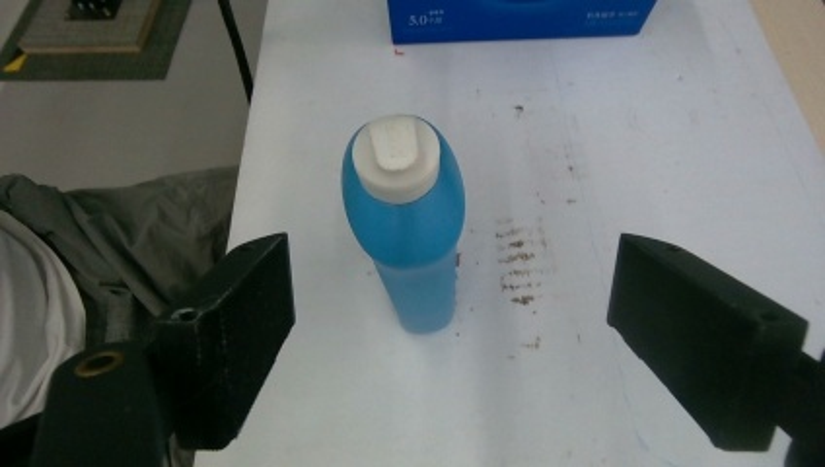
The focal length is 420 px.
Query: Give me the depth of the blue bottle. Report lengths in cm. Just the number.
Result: 14.9
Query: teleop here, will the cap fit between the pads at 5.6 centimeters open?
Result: yes
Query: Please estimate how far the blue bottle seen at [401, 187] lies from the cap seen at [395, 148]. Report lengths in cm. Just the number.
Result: 1.4
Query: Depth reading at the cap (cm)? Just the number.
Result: 14.2
